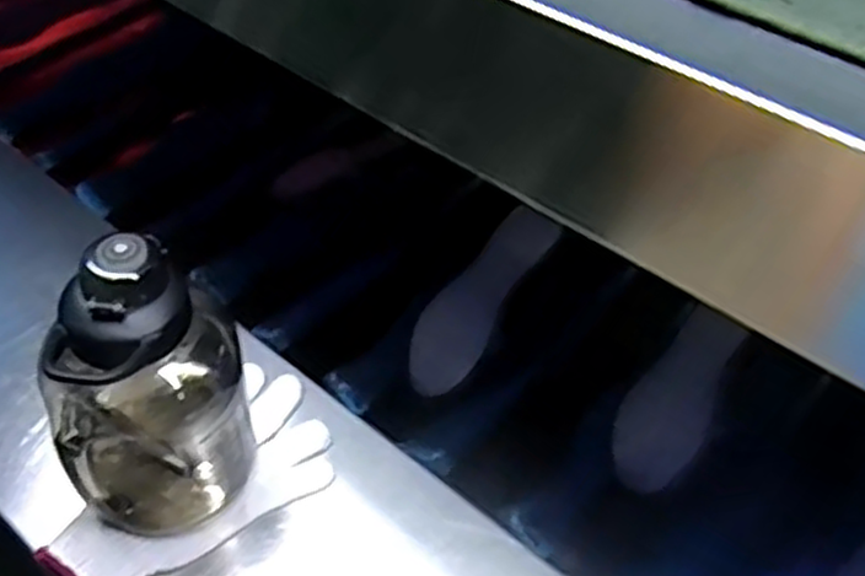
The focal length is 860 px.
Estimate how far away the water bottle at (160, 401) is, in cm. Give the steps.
Edges: (117, 231), (168, 536)
Physical size ~ 20.3 cm
Apparent size = sqrt((168 - 117)**2 + (536 - 231)**2) = 309 px
Distance = focal length * physical size / apparent size = 860 * 20.3 / 309 = 56.5 cm
